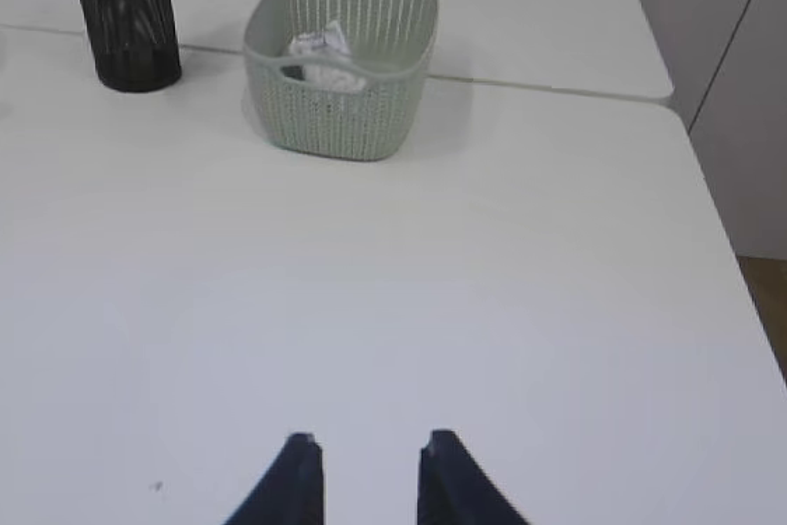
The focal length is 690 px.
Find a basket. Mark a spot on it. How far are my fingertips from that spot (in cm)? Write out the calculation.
Where the fingertips would meet: pixel (369, 452), depth ≈ 12.1 cm
Basket: pixel (364, 125), depth ≈ 57.6 cm
Forward = object depth - fingertip depth = 57.6 - 12.1 = 45.5 cm
Right of the fingertips ≈ -0.8 cm
Down from the fingertips ≈ -17.8 cm
Straight-line distance = sqrt(forward^2 + right^2 + down^2) = sqrt(45.5^2 + (-0.8)^2 + (-17.8)^2) = 48.9 cm
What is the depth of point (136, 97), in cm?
65.6
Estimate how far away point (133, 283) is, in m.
0.488
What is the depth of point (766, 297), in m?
1.501
